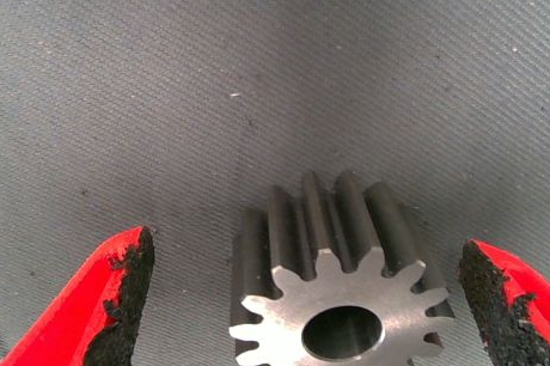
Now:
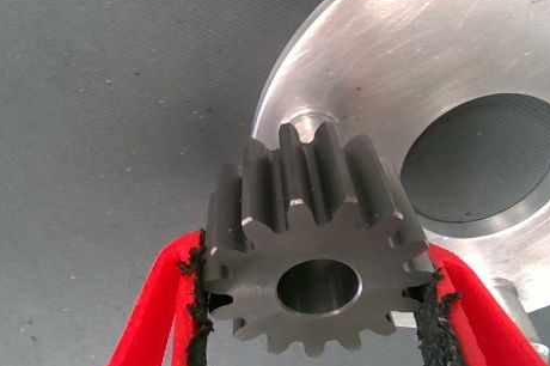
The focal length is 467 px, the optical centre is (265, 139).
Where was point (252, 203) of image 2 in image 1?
on the gripper
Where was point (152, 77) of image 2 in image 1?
out of view
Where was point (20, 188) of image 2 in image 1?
out of view
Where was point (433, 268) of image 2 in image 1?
on the gripper
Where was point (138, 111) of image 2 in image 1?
out of view
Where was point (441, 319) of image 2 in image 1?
on the gripper
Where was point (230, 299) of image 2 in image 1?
on the gripper
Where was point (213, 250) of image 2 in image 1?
on the gripper
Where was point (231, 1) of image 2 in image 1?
out of view
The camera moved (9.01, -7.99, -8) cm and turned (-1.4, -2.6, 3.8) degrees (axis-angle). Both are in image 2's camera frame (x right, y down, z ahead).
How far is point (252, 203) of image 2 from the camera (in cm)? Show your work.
In image 1: it moves with the camera, so can't triangulate
Depth ≈ 7.8 cm
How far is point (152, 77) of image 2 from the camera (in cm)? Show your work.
In image 1: out of view, so can't triangulate
Depth ≈ 12.3 cm
